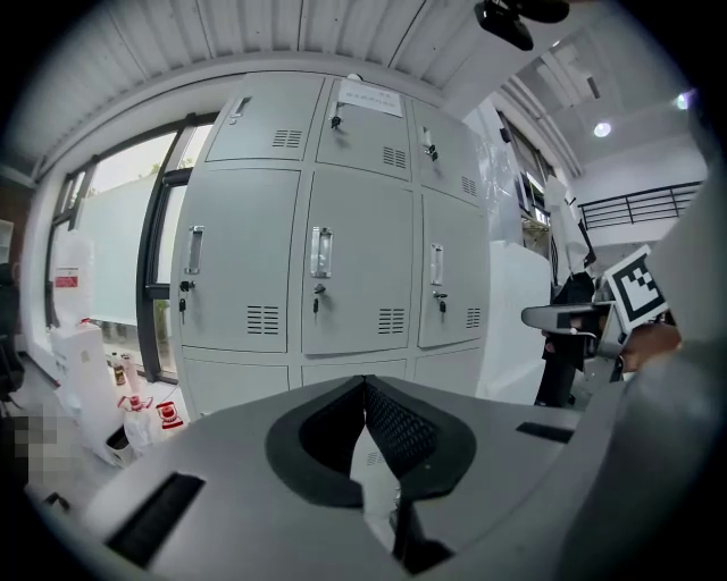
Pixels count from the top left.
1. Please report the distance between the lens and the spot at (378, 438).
Close to 8.5 cm.
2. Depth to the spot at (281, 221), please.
Approximately 33.7 cm.
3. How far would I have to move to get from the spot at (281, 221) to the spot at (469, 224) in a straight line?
Close to 54.8 cm.
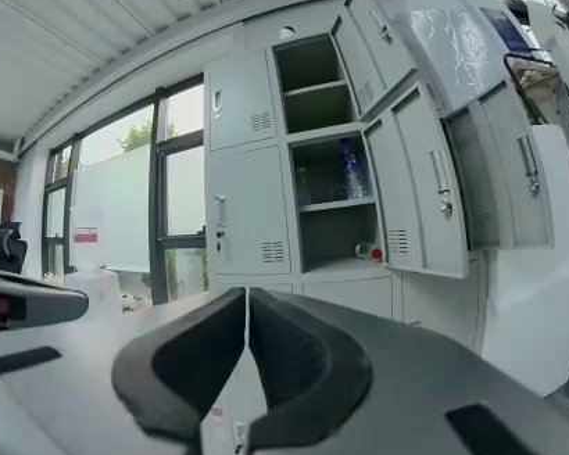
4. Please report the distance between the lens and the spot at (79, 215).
Close to 103.4 cm.
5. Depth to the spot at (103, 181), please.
Approximately 183.0 cm.
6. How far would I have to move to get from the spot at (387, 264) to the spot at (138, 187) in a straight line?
Close to 208.1 cm.
